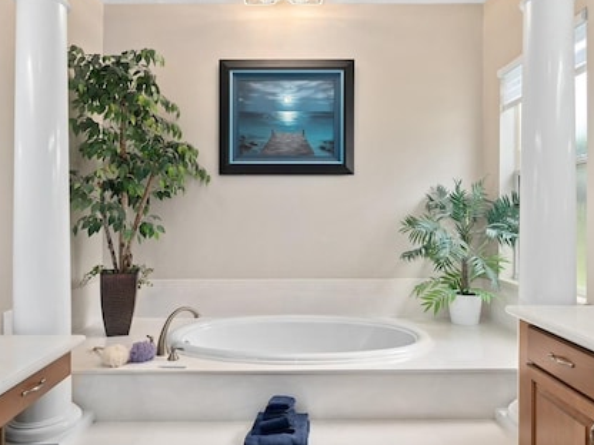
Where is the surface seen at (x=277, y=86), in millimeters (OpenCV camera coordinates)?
(-143, -1011, 3955)

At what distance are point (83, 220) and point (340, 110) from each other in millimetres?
1950

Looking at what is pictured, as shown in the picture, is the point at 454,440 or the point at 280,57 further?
the point at 280,57

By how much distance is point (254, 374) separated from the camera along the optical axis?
2.58m

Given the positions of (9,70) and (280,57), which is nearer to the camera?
(9,70)

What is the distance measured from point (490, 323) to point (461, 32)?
214 cm

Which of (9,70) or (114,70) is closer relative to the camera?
(9,70)

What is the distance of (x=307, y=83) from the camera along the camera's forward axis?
396cm

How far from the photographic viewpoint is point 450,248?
349cm

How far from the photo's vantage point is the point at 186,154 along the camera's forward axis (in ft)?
11.8

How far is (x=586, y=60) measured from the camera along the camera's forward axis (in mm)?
2661

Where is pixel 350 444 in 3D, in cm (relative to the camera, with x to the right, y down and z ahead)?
(23, 96, 234)

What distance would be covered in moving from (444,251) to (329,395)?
4.47 feet

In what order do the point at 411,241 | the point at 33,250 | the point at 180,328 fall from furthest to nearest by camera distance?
the point at 411,241 → the point at 180,328 → the point at 33,250

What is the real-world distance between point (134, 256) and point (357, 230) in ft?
5.45

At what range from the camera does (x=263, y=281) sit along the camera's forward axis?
3.96 metres

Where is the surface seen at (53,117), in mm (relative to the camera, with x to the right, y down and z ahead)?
(-1036, -447, 2263)

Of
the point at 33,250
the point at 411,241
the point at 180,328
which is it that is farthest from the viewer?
the point at 411,241

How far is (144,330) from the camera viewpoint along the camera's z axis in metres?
3.55

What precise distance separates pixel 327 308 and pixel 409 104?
64.3 inches

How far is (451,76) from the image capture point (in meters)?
4.00

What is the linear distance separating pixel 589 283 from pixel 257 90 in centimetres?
253

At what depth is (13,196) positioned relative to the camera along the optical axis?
7.83 ft
